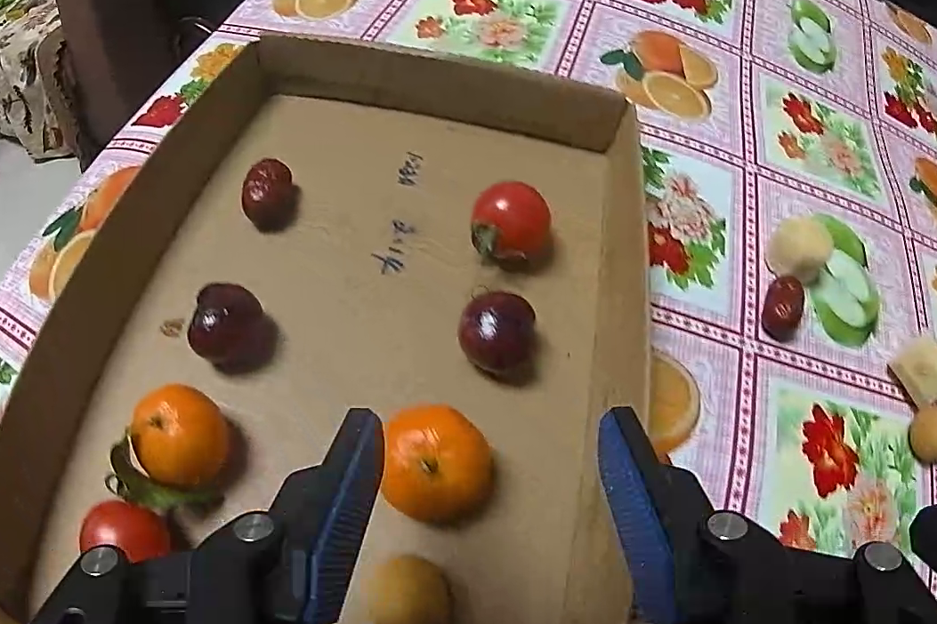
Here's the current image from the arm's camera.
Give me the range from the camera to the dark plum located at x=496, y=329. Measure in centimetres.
I'd estimate 18.8 centimetres.
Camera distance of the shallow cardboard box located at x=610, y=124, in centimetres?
Roughly 26.6 centimetres.
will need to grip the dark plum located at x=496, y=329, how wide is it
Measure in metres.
Approximately 0.028 metres.
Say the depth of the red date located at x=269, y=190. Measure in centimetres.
Looks like 21.9 centimetres.
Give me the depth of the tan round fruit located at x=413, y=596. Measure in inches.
Around 5.3 inches.
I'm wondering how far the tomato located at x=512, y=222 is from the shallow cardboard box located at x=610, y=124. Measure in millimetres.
Straight line: 94 millimetres.
